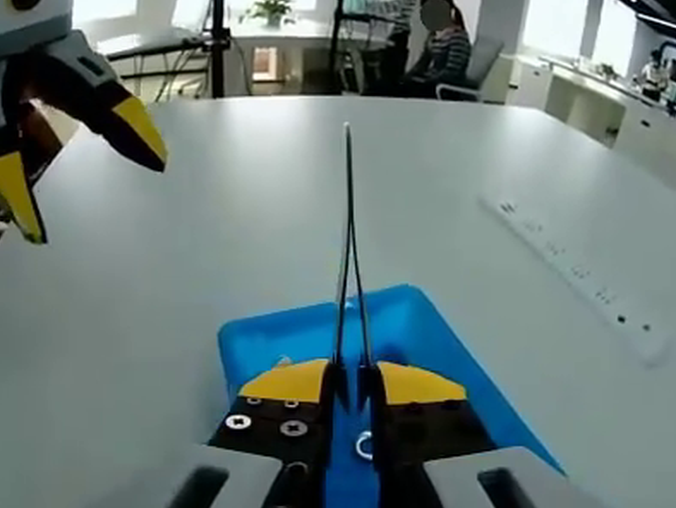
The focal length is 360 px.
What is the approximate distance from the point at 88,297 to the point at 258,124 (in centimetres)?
41.6

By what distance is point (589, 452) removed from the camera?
17.1 cm

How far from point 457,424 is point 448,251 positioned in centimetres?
27.7

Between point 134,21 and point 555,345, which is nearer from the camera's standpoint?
point 555,345

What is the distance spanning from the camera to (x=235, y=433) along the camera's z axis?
7.1cm

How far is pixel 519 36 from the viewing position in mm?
3447

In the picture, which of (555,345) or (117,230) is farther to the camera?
(117,230)

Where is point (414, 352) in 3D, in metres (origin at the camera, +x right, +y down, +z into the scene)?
(0.048, 0.064, 0.223)

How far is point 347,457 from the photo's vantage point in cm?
17.9

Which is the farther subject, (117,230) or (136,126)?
(117,230)

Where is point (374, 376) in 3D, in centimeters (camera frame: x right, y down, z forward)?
(1.1, 3.7, 10.4)

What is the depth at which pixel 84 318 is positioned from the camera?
0.225m

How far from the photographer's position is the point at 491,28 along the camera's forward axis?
328.8 centimetres

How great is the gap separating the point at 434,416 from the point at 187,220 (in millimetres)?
316

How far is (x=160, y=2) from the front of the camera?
9.737 feet

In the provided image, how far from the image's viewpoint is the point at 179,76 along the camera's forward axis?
11.229 feet

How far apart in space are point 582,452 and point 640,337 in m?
0.153

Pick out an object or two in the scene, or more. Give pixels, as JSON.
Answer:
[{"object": "tweezers", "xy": [350, 244]}]
